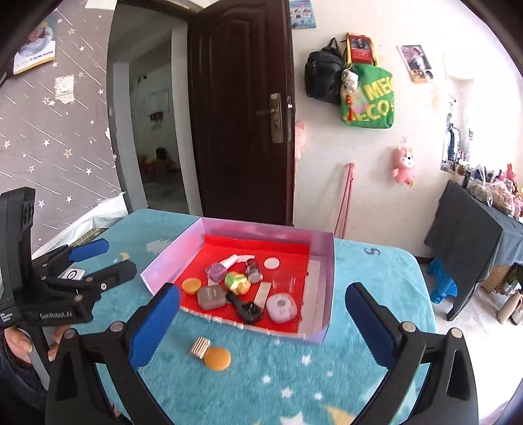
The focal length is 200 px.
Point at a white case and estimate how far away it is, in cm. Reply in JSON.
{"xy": [281, 308], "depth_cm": 29.7}
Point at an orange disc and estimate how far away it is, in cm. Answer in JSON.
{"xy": [216, 359], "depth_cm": 23.2}
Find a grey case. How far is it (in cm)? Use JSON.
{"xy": [211, 297], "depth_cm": 32.8}
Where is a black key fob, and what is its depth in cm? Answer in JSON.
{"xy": [248, 310], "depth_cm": 30.4}
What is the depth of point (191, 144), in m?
1.430
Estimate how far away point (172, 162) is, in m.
3.936
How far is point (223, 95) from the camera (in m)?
1.003
